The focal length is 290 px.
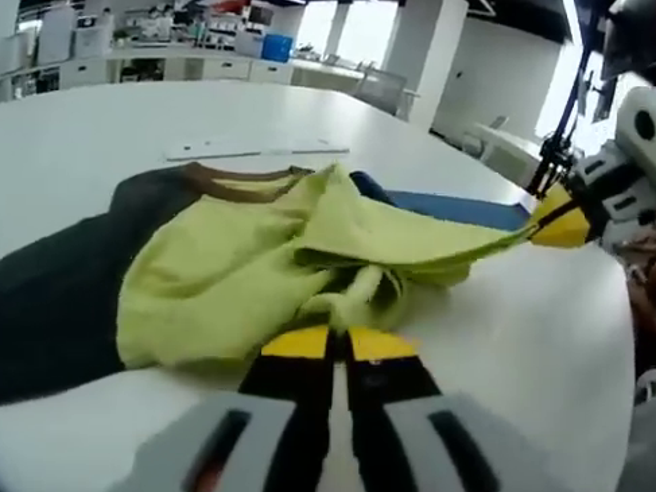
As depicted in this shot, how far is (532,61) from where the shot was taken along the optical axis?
2.977 meters

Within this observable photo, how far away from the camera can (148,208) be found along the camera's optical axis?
0.695ft

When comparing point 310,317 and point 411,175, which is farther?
point 411,175

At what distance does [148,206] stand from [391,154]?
0.440 meters

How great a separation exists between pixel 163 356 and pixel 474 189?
54.6 cm

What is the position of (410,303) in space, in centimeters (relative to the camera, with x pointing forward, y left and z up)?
(21.7, -6.5, -4.7)

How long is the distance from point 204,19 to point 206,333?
6.219 meters

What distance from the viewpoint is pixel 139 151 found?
302 mm

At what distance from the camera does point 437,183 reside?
0.454 meters

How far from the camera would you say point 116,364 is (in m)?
0.118

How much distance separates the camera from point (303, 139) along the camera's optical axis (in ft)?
1.534

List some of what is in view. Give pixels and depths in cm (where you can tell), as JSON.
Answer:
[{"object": "dark grey sheet", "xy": [16, 310]}, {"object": "blue sheet", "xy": [447, 206], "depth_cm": 38.3}, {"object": "flat white strip", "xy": [252, 148], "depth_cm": 38.4}, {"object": "yellow-green garment", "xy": [248, 259], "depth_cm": 19.1}, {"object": "brown collar", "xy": [231, 178], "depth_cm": 29.3}, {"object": "white round table", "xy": [528, 337], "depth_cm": 20.7}]

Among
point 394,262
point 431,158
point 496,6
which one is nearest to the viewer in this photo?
point 394,262

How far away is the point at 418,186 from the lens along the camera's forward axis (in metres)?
0.420

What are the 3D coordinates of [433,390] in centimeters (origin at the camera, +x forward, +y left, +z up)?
(7.3, -3.1, -4.4)

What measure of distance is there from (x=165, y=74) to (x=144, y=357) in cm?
490.5

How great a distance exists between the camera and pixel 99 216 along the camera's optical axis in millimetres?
196

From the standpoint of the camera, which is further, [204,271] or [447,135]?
[447,135]
